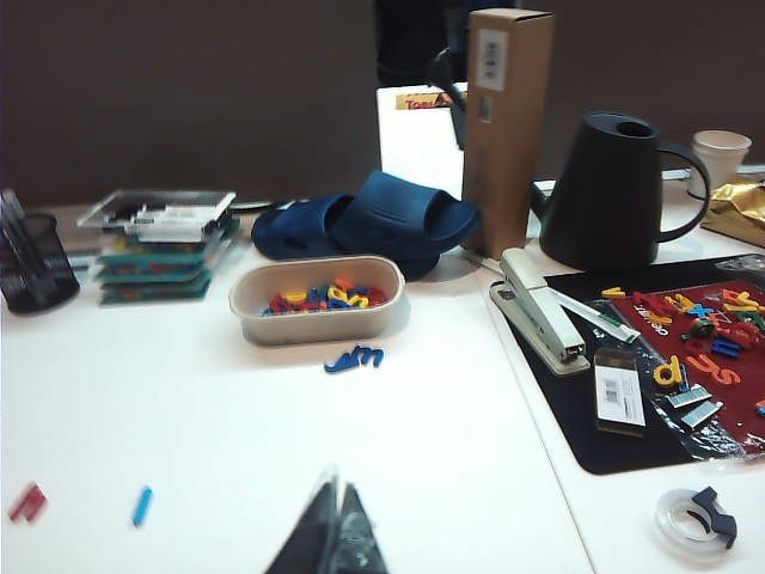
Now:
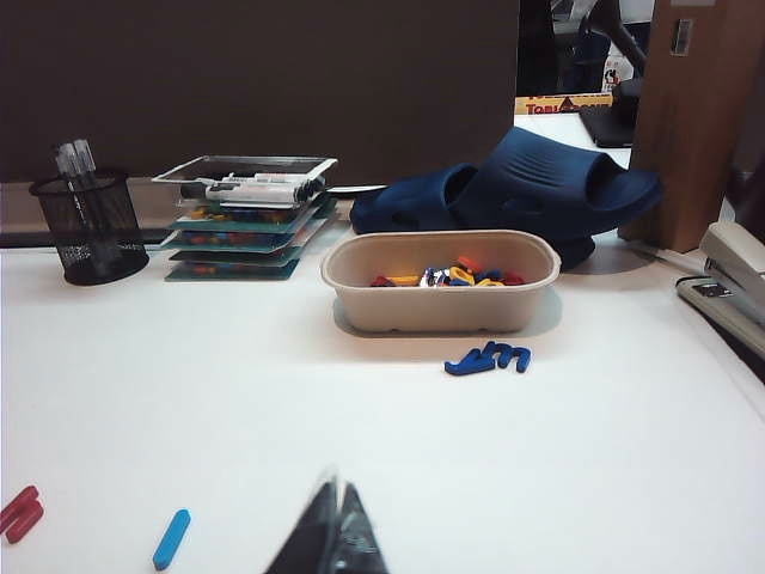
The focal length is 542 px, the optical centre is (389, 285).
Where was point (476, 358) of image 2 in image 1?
[346, 359]
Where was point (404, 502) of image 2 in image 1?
[294, 466]
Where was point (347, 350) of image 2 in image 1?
[252, 360]
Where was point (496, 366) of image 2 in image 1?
[360, 365]
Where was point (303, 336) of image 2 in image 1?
[219, 351]
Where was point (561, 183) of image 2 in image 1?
[407, 219]
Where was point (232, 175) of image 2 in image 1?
[146, 207]
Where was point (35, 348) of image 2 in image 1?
[2, 378]
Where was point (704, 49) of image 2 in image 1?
[500, 121]
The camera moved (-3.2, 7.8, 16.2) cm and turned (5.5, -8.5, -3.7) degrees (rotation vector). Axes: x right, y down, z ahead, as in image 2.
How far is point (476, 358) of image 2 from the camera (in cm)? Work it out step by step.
Same point in image 1: (346, 359)
Lens distortion: small
With the camera's turn undone = (346, 359) rotated by (-5.5, 8.5, 3.7) degrees = (420, 412)
Shift in x = 420 - 476 = -56 px
Pixels from centre = 420 - 389 = 31 px
Depth = (focal length × move right - pixels from centre × move ahead) / shift = (542 × (-3.2) - 31 × 16.2) / (-56) = (-1734.4 - 502.2) / (-56) = -2236.6 / (-56) = 39.9 cm
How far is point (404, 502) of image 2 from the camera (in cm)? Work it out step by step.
Same point in image 1: (294, 466)
Lens distortion: small
With the camera's turn undone = (294, 466) rotated by (-5.5, 8.5, 3.7) degrees = (360, 518)
Shift in x = 360 - 404 = -44 px
Pixels from centre = 360 - 389 = -29 px
Depth = (focal length × move right - pixels from centre × move ahead) / shift = (542 × (-3.2) - (-29) × 16.2) / (-44) = (-1734.4 - (-469.8)) / (-44) = -1264.6 / (-44) = 28.7 cm
